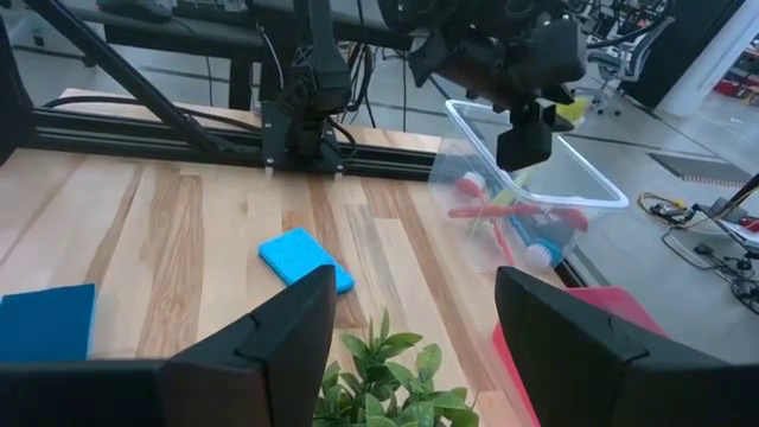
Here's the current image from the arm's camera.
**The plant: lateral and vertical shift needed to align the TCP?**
0.024 meters to the left and 0.131 meters down, then it's aligned.

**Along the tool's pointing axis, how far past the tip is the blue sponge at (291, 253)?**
The blue sponge at (291, 253) is 0.318 meters ahead.

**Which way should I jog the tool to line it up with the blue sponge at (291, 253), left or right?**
left

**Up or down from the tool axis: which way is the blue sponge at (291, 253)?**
In the tool frame, pointing straight at the blue sponge at (291, 253) requires the gripper to move down.

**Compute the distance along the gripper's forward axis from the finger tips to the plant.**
0.079 meters from the fingertips.

